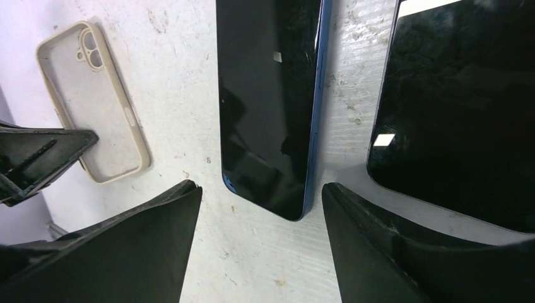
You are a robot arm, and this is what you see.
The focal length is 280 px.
<question>What is the fingertip distance to the blue phone at [271, 108]?</question>
<answer>4.3 cm, roughly.</answer>
